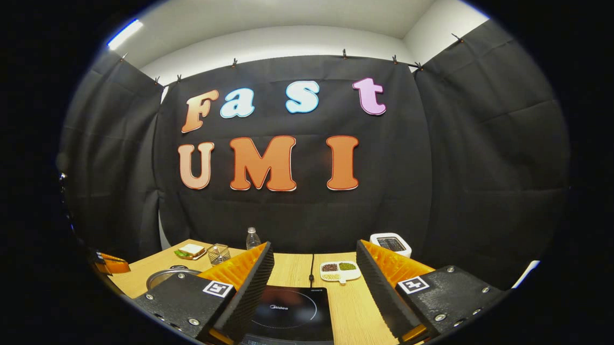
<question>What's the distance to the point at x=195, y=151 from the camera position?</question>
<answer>89 centimetres</answer>
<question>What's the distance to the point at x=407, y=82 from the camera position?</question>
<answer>90 centimetres</answer>
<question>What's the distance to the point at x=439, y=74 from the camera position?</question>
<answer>73 centimetres</answer>
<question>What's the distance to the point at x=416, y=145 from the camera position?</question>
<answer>86 centimetres</answer>
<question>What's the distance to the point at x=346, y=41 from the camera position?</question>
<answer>109 centimetres</answer>
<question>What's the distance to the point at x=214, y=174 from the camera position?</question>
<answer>91 centimetres</answer>
